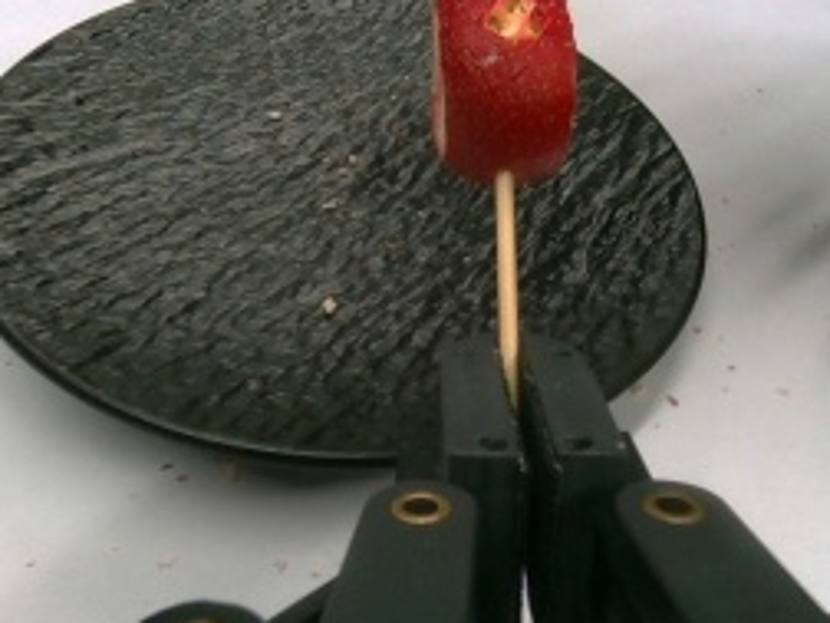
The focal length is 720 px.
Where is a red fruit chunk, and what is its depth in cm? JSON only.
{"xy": [505, 47], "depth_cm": 9.6}
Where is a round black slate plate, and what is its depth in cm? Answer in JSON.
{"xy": [219, 232], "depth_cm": 19.6}
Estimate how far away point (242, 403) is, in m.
0.153
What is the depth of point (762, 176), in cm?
26.6
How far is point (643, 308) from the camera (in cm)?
18.5
